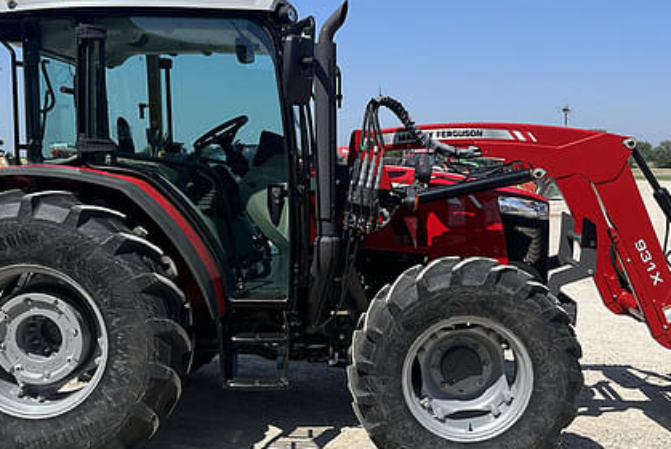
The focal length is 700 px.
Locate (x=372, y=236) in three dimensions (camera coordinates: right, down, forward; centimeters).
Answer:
(23, 8, 435)

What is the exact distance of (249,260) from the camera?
13.5ft

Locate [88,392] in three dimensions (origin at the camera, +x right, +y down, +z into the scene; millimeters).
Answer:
(-1276, 869, 3623)

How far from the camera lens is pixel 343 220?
4.06 meters

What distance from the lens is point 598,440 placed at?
4176 mm

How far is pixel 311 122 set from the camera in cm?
395

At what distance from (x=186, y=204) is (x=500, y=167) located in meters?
1.89

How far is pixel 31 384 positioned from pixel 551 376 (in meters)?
2.77

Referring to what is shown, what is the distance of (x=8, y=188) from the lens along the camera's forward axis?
4.12 meters

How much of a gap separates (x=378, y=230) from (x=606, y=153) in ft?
4.72

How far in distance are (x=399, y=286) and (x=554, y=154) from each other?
130 centimetres

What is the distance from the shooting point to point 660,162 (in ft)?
250

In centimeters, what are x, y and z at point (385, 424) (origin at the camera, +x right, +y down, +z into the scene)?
(26, 104, 358)

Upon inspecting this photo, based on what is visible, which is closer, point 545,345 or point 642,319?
point 545,345

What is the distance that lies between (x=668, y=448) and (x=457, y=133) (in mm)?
2296

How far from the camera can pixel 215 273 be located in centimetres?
388

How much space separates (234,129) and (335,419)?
196 cm

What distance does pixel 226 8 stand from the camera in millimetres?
3816

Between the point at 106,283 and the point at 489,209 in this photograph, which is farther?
the point at 489,209

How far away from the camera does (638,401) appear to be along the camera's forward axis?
16.1 ft
